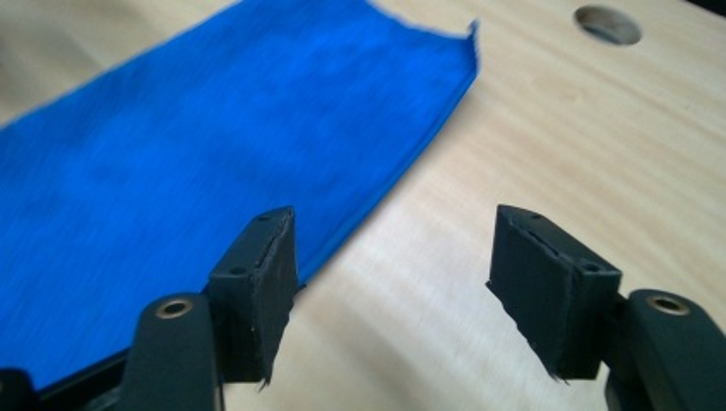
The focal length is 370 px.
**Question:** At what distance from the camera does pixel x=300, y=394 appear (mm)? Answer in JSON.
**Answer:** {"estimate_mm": 131}

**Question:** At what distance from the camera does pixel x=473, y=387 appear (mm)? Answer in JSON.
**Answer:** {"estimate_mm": 137}

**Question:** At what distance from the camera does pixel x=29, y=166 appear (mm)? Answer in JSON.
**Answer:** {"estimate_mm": 168}

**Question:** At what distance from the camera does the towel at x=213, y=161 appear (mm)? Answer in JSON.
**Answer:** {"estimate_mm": 179}

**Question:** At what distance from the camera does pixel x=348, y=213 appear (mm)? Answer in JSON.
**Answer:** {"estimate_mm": 170}

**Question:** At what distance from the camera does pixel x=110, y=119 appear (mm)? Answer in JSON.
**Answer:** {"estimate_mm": 184}

